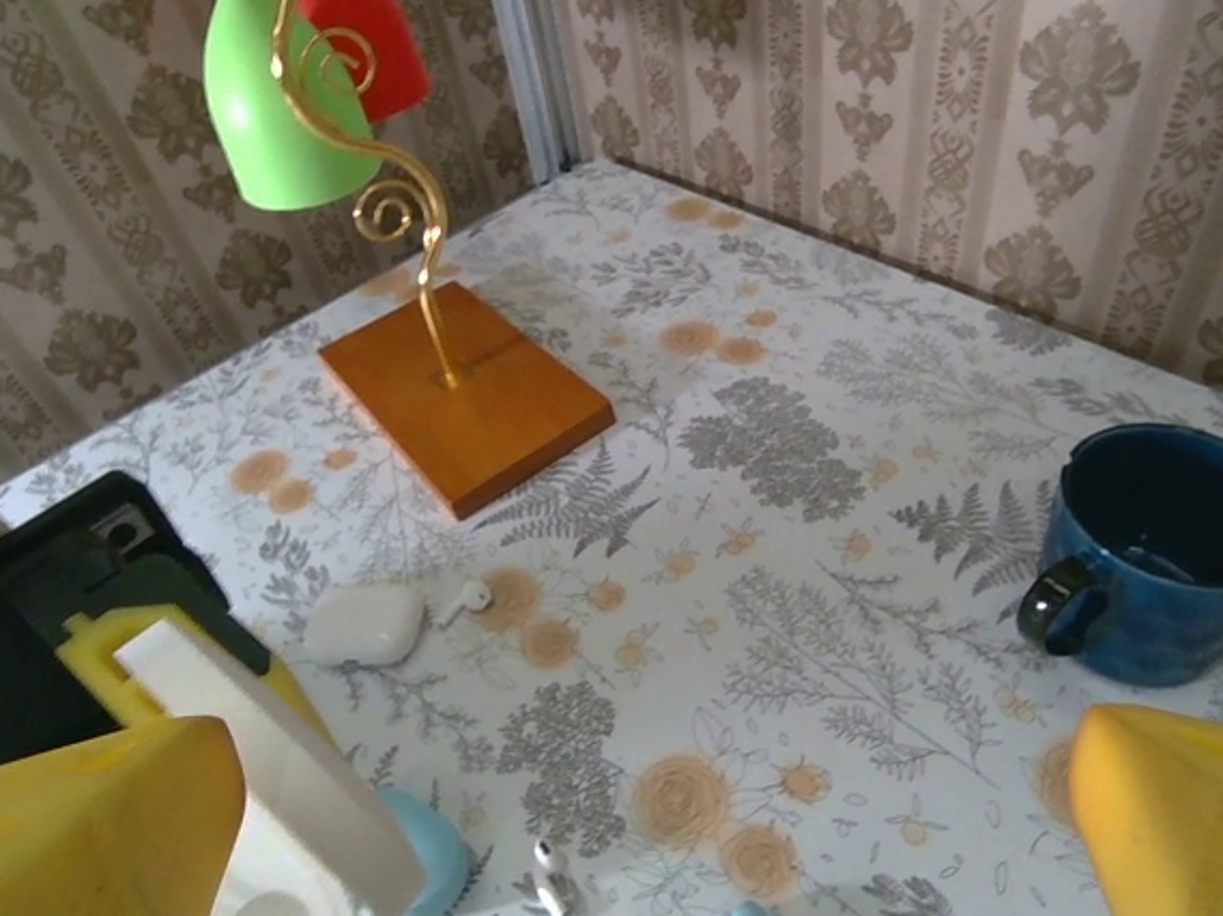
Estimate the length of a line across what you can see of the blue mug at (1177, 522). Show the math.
Actual span: about 11.4 cm
Opposite edges: (1130, 682), (1205, 433)
Apparent span = sqrt((1205 - 1130)^2 + (682 - 433)^2) = 260 px
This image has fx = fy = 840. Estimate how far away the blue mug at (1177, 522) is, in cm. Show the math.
Distance from the camera = focal length * actual span / apparent span = 840 * 11.4 / 260 = 36.8 cm
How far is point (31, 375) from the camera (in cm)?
64.1
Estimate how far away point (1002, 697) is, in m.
0.380
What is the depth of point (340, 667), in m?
0.438
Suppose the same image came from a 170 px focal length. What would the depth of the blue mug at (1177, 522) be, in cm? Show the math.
Distance from the camera = focal length * actual span / apparent span = 170 * 11.4 / 260 = 7.5 cm
